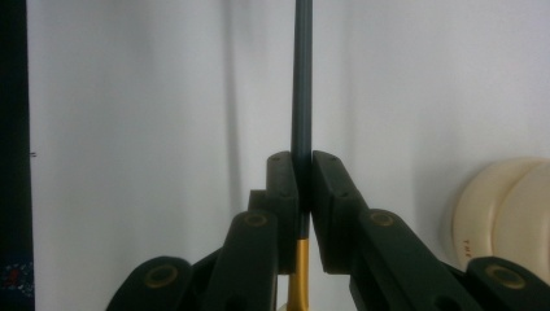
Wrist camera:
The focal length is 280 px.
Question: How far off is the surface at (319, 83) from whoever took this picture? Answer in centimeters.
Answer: Close to 18.8 cm.

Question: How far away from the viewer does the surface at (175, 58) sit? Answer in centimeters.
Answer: Around 17.4 cm.

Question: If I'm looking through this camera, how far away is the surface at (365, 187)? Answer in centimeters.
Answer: Roughly 19.3 cm.

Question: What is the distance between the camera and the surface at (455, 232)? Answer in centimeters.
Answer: The surface at (455, 232) sits about 18.5 cm away.

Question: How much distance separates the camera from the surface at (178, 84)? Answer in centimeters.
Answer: The surface at (178, 84) sits about 17.5 cm away.

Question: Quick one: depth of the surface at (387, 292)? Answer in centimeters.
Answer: The camera is 5.2 cm from the surface at (387, 292).

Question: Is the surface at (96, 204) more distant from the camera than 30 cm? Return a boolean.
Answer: false

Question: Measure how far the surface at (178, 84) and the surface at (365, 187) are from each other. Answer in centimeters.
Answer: The distance is about 14.0 cm.

